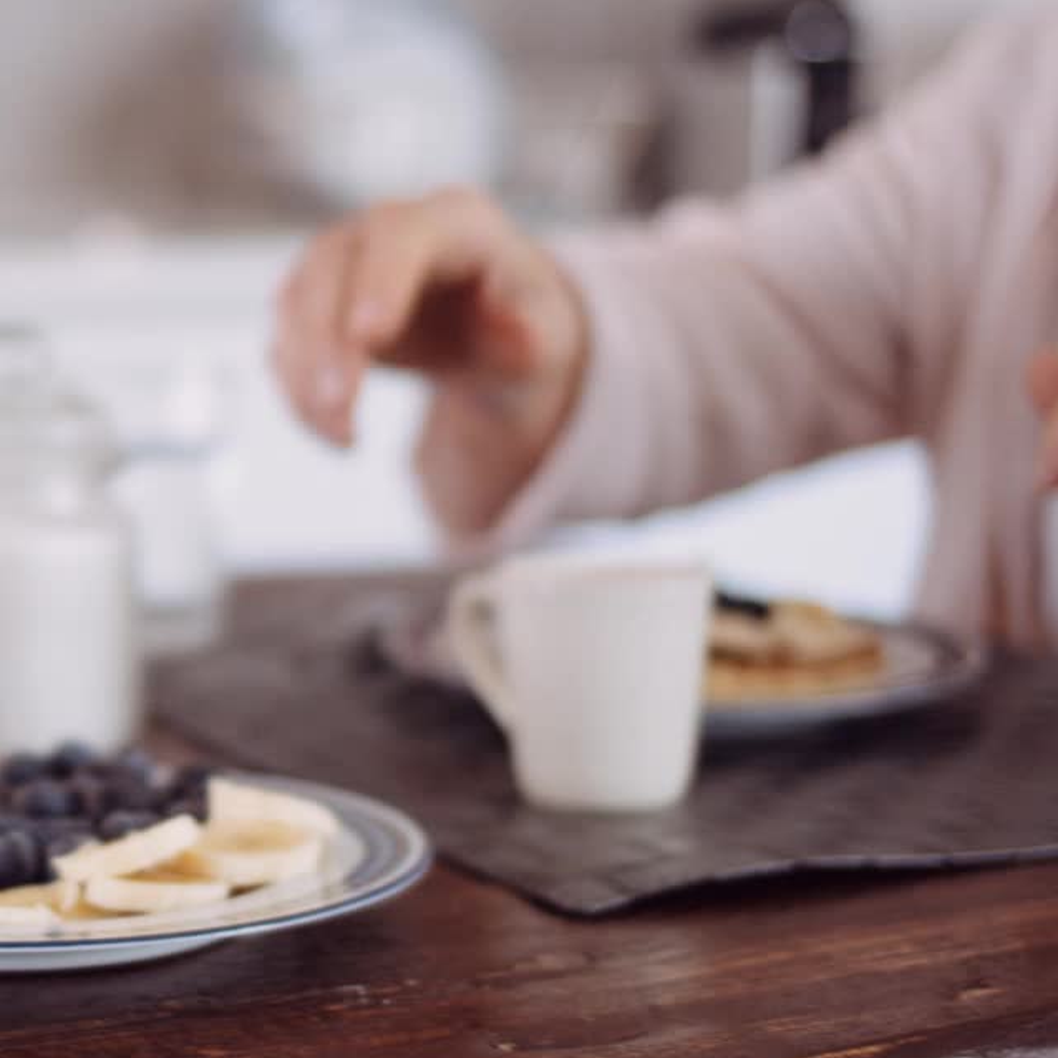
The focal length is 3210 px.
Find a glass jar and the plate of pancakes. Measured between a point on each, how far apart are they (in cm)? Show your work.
Glass jar: pixel (7, 569), depth ≈ 104.8 cm
Plate of pancakes: pixel (765, 662), depth ≈ 110.9 cm
Gap across the image ≈ 26.4 cm
Depth gap = 110.9 - 104.8 = 6.1 cm
Total distance = sqrt(gap across the image^2 + depth gap^2) = sqrt(26.4^2 + 6.1^2) = 27.1 cm
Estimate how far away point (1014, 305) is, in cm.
139.0
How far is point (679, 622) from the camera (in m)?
0.965
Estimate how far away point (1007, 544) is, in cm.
139.0
